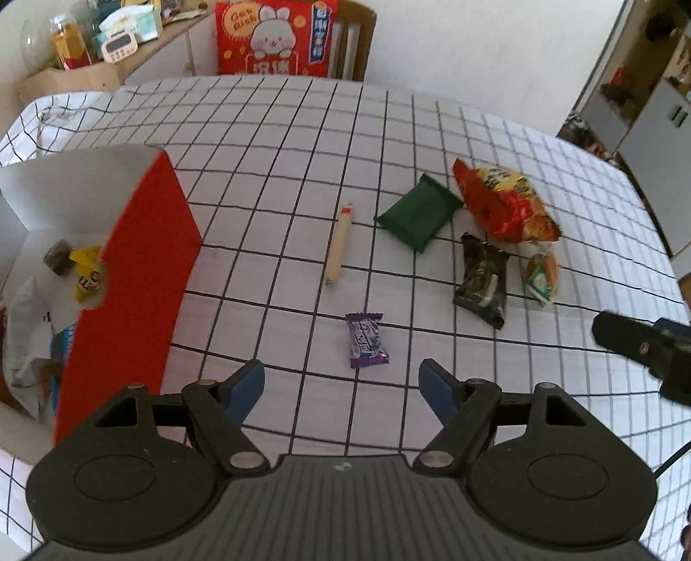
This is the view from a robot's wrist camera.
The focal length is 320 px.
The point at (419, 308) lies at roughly 256 millimetres from the camera.
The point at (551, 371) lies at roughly 237 millimetres from the camera.
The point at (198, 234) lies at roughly 258 millimetres from the camera.
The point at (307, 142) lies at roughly 339 millimetres from the camera.
